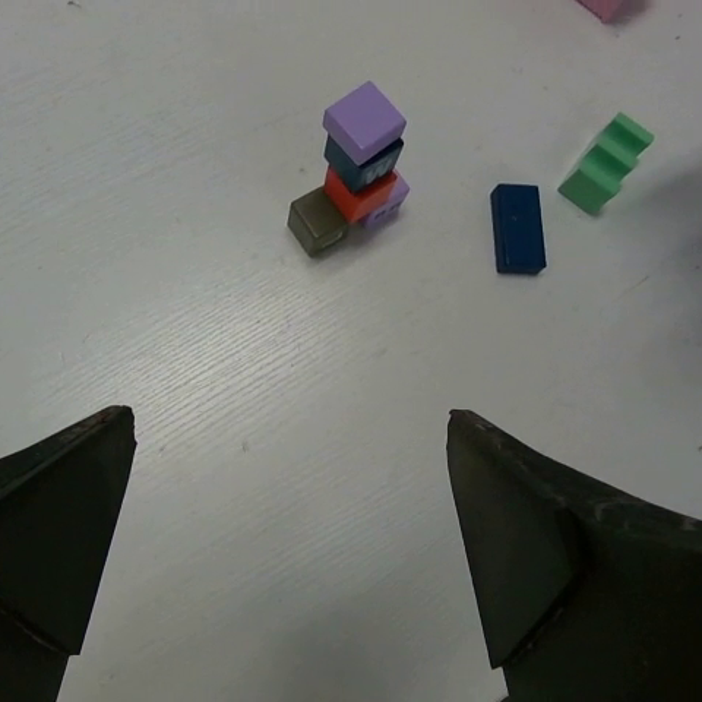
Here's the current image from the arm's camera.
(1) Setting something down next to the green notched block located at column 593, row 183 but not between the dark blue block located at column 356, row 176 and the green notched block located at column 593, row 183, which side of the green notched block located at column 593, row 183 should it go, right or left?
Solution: Right.
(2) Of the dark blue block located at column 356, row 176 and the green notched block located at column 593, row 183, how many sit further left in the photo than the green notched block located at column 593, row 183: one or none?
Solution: One.
